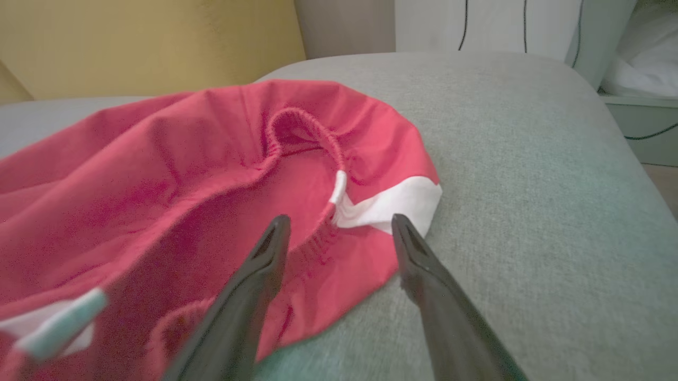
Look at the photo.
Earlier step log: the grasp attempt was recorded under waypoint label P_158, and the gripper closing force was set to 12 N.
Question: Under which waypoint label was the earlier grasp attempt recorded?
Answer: P_158

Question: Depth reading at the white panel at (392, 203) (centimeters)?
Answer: 12.8 cm

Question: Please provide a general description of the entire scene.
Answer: A piece of fabric with gathered edges lies loosely on a padded, upholstered surface, with the two dark tips of a gripper reaching towards it. Behind it are a cushion-like object, pale furniture or panels, and a few thin cables.

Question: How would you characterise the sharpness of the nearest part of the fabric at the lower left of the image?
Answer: Blurry and out of focus

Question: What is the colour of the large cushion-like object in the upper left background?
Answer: The cushion-like object is yellow.

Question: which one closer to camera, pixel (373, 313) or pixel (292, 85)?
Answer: Pixel (373, 313)

